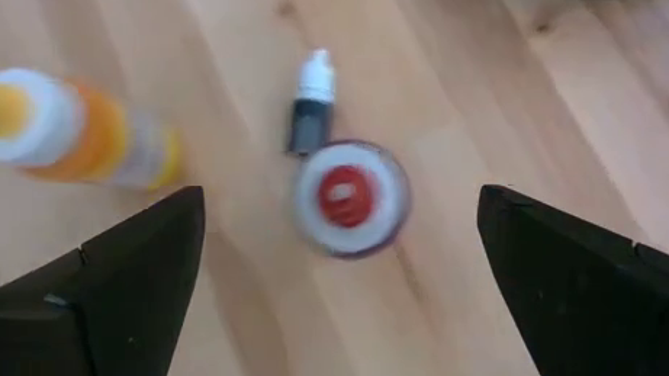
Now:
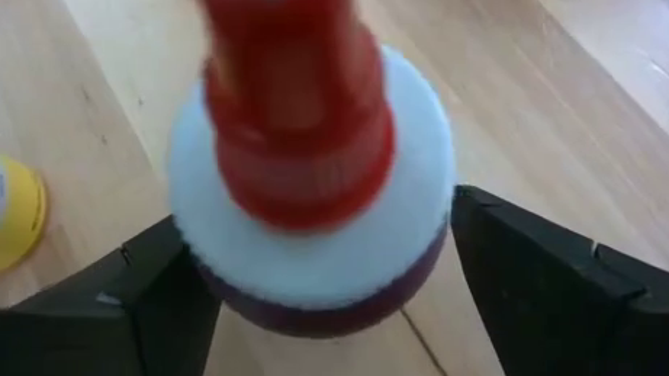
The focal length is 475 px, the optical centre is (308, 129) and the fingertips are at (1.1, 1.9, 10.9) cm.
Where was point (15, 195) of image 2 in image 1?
[170, 151]
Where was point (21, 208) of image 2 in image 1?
[171, 158]
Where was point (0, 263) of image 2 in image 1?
[158, 188]
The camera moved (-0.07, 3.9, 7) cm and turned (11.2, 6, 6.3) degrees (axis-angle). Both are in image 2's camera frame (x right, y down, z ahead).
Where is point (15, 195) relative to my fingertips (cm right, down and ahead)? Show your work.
Same point in image 1: (170, 151)
Lens distortion: small
Corrected for the turn = (170, 151) rotated by (-11.2, -6, -6.3) degrees = (117, 268)
Disparity in x = 117 - 15 = 102 px
Pixels from centre = 117 - 308 = -191 px
Depth = (focal length * move right - pixels from centre * move ahead) / disparity = (475 * (-0.07) - (-191) * 7) / 102 = (-33.25 - (-1337)) / 102 = 1303.75 / 102 = 12.8 cm
Right of the camera = (x - centre x) * depth / focal length = (15 - 308) * 12.8 / 475 = -7.9 cm
Down from the camera = (y - centre y) * depth / focal length = (195 - 129) * 12.8 / 475 = 1.8 cm
Offset = (right, down, depth) - fingertips = (-7.9, 1.8, 12.8) - (1.1, 1.9, 10.9) = (-9.0, -0.1, 1.9) cm
Would closing now pinch that exact spot? no
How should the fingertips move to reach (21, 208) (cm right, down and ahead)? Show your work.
Same point in image 1: (171, 158)
Lens distortion: small
Corrected for the turn = (171, 158) rotated by (-11.2, -6, -6.3) degrees = (119, 276)
Disparity in x = 119 - 21 = 98 px
Pixels from centre = 119 - 308 = -189 px
Depth = (focal length * move right - pixels from centre * move ahead) / disparity = (475 * (-0.07) - (-189) * 7) / 98 = (-33.25 - (-1323)) / 98 = 1289.75 / 98 = 13.2 cm
Right of the camera = (x - centre x) * depth / focal length = (21 - 308) * 13.2 / 475 = -8.0 cm
Down from the camera = (y - centre y) * depth / focal length = (208 - 129) * 13.2 / 475 = 2.2 cm
Offset = (right, down, depth) - fingertips = (-8.0, 2.2, 13.2) - (1.1, 1.9, 10.9) = (-9.1, 0.3, 2.3) cm
Would closing now pinch that exact spot? no
